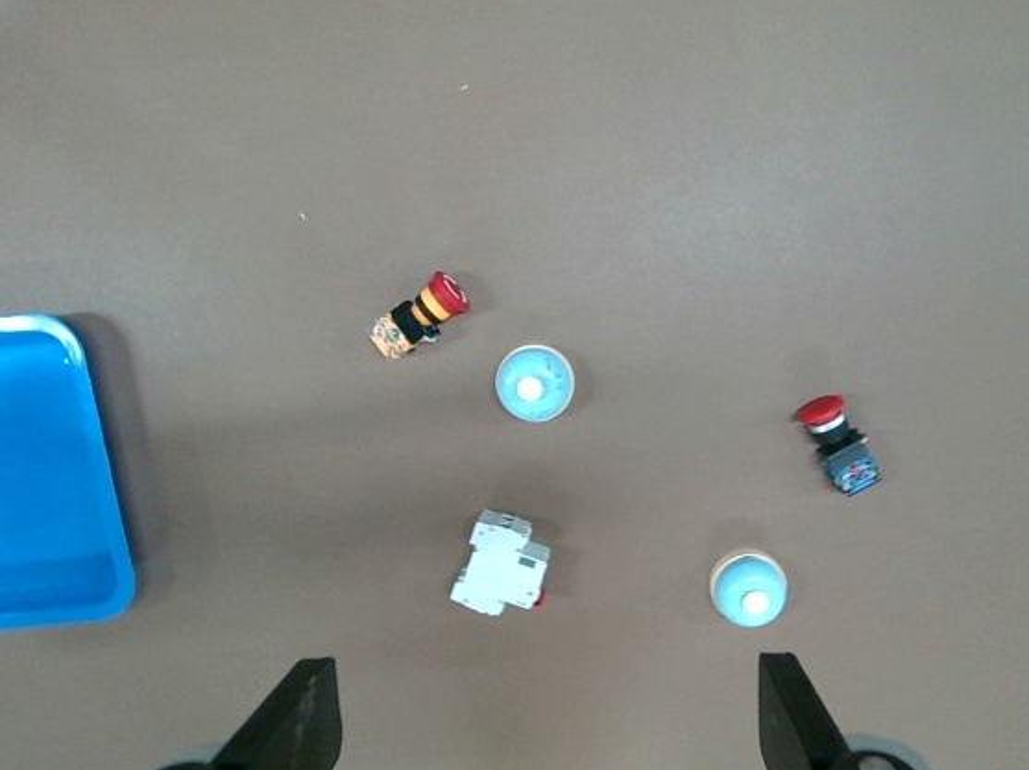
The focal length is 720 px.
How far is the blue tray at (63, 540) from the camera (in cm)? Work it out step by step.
True span ≈ 25.6 cm
Edges: (67, 327), (67, 623)
Span in the image = 623 − 327 = 296 px
Distance from the camera = focal length × true span ÷ span in the image = 720 × 25.6 ÷ 296 = 62.3 cm
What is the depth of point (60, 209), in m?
0.584
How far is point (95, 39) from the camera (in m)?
0.561
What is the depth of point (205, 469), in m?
0.618
